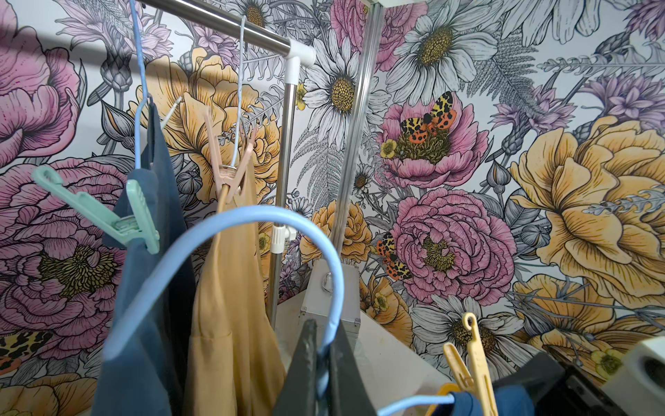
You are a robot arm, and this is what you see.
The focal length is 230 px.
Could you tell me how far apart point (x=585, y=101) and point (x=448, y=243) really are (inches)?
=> about 15.8 in
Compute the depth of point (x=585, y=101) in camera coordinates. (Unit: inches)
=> about 18.3 in
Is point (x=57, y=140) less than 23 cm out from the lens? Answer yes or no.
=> no
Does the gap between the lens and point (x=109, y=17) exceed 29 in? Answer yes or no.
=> no
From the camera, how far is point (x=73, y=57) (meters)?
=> about 0.346 m
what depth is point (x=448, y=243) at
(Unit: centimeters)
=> about 67.6 cm
